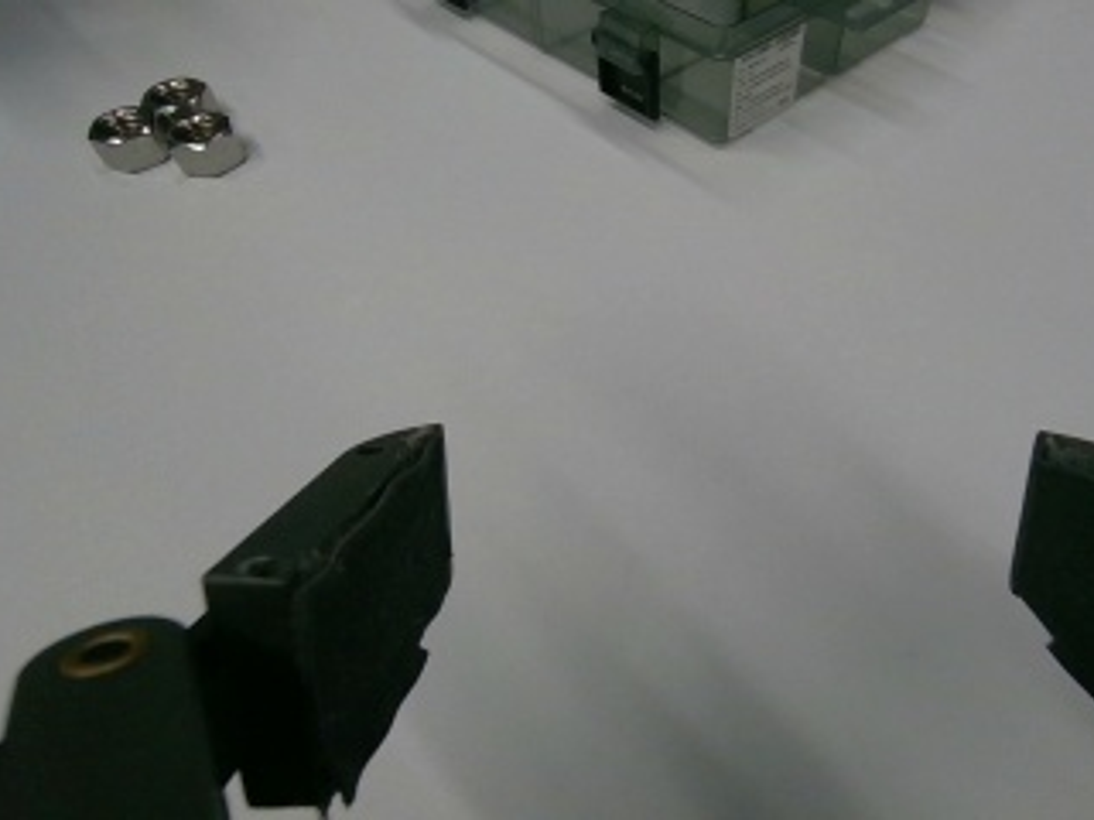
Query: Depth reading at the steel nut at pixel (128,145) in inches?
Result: 10 inches
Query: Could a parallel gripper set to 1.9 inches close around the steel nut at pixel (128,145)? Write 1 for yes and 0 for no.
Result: 1
